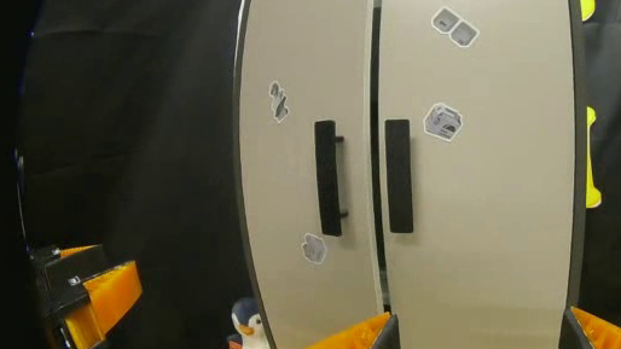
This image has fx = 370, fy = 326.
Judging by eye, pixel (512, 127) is 0.364 metres from the camera.
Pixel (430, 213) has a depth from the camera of 0.411 metres.
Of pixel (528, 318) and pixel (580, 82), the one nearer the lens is pixel (580, 82).
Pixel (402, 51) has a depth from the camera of 0.402 metres.
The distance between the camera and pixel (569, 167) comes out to 0.346 metres.
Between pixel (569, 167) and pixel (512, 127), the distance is 0.090 metres.
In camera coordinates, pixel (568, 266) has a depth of 0.356 metres.
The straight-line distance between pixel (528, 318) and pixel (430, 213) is 0.213 metres.
